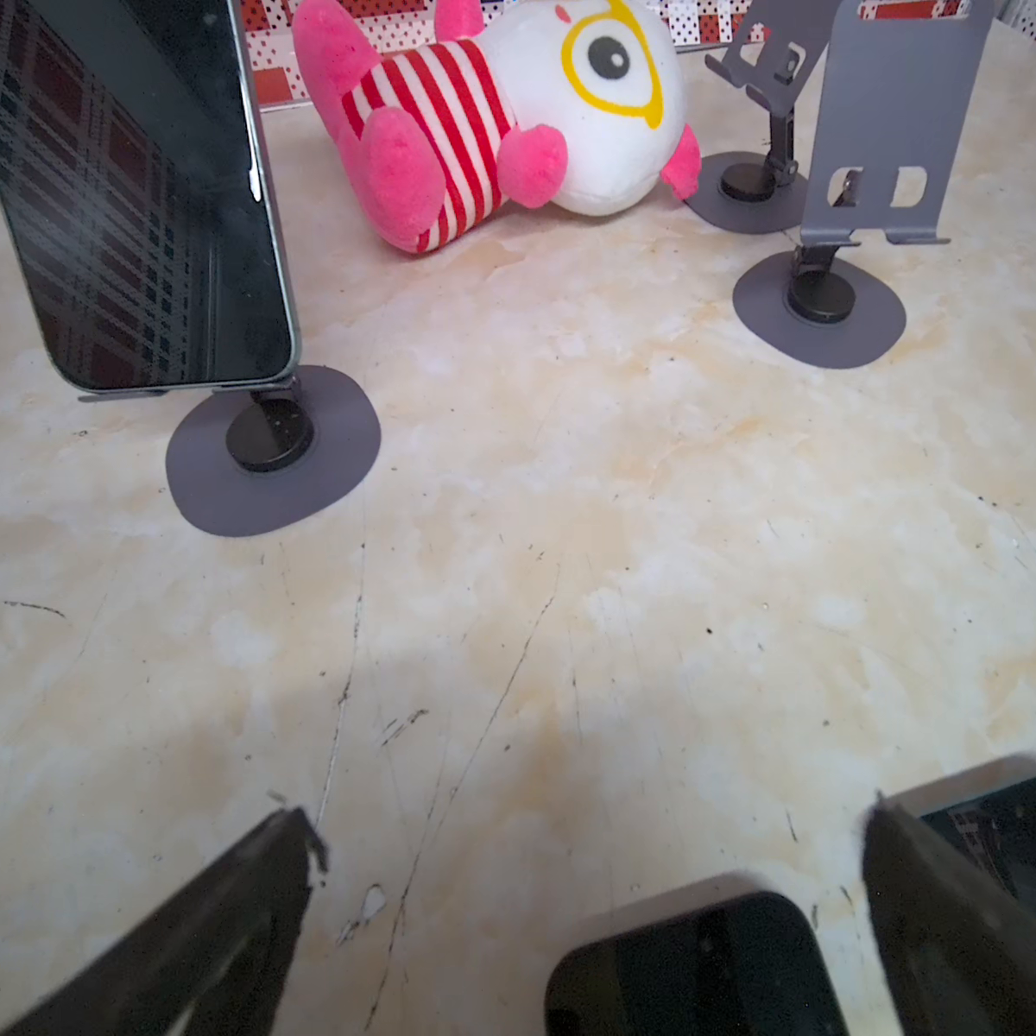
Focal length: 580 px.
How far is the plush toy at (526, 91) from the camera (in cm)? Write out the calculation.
Real size ≈ 17.6 cm
Opposite edges: (329, 133), (676, 61)
Apparent size = √((676 − 329)² + (133 − 61)²) = 354 px
Distance from the camera = focal length × real size / apparent size = 580 × 17.6 / 354 = 28.8 cm
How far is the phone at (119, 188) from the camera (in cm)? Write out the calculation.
Real size ≈ 7.2 cm
Opposite edges: (2, 210), (263, 163)
Apparent size = √((263 − 2)² + (210 − 163)²) = 265 px
Distance from the camera = focal length × real size / apparent size = 580 × 7.2 / 265 = 15.8 cm
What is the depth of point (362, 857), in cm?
16.7
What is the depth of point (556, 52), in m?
0.279
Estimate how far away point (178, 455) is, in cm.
24.1
